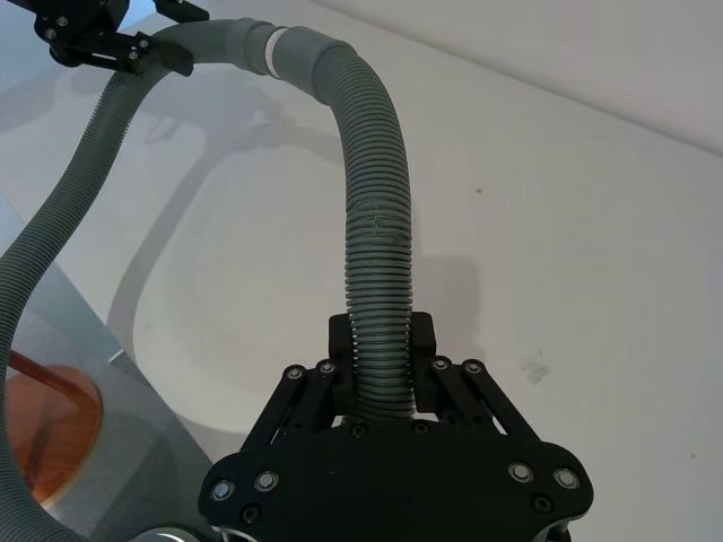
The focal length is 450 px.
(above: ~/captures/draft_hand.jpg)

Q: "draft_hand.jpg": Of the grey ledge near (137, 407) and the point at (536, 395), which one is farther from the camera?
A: The grey ledge near (137, 407).
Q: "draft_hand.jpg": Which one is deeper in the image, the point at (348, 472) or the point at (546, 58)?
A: The point at (546, 58).
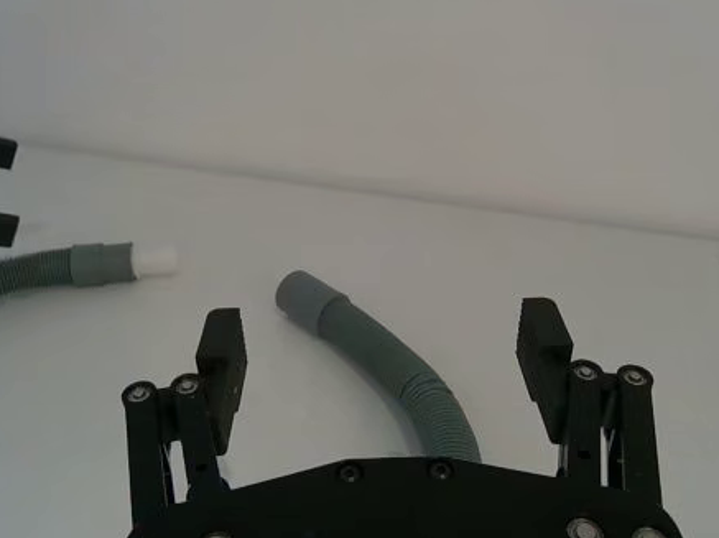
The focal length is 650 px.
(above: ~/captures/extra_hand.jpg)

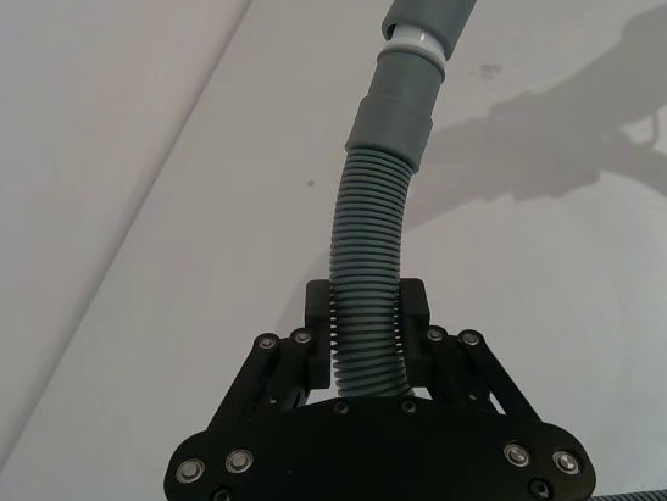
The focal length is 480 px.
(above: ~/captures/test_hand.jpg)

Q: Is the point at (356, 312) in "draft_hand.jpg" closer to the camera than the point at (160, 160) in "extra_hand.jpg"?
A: Yes.
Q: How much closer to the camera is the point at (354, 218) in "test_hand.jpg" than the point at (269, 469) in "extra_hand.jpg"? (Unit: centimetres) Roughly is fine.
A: 13 cm.
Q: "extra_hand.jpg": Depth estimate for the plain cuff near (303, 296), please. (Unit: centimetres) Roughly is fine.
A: 36 cm.
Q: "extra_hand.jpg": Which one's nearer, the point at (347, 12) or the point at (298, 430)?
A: The point at (298, 430).
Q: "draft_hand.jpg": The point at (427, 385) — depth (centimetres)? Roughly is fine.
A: 15 cm.
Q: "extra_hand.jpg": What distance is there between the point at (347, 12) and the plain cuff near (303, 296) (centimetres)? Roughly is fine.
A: 20 cm.
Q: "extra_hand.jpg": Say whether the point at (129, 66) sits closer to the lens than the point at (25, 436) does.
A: No.
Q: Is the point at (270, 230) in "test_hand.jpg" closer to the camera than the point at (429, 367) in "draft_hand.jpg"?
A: No.
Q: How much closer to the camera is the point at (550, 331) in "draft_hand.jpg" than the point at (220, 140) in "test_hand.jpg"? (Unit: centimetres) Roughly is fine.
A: 12 cm.
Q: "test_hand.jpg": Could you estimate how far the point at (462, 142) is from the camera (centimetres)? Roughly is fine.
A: 35 cm.
